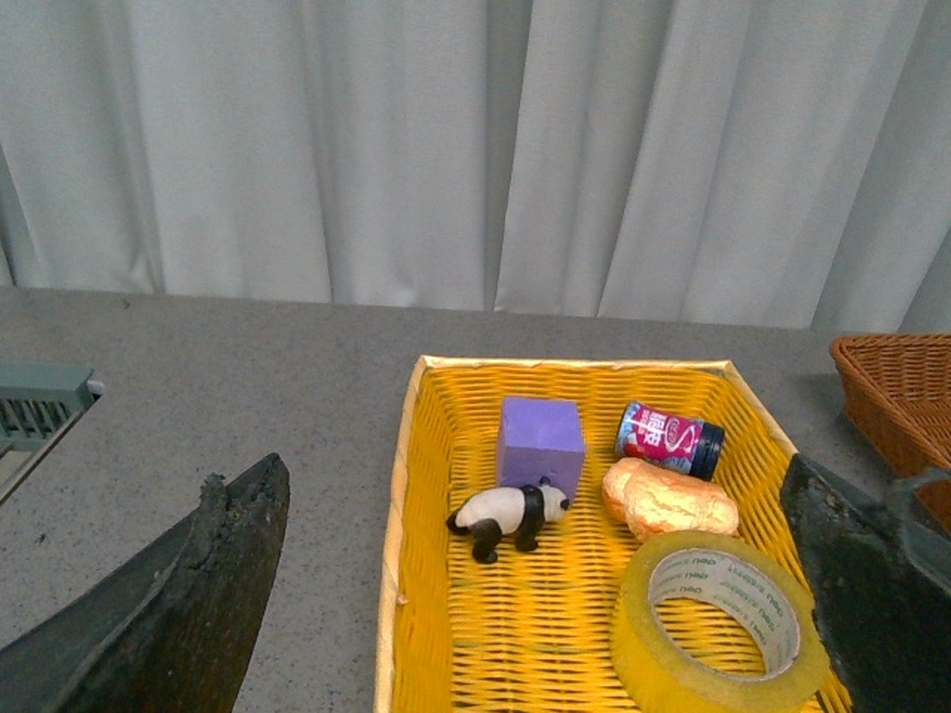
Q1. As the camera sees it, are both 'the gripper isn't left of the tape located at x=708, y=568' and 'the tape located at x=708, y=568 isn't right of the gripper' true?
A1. no

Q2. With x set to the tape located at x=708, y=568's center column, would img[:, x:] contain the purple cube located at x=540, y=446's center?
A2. no

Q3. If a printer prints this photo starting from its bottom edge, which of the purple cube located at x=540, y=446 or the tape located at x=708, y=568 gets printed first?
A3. the tape

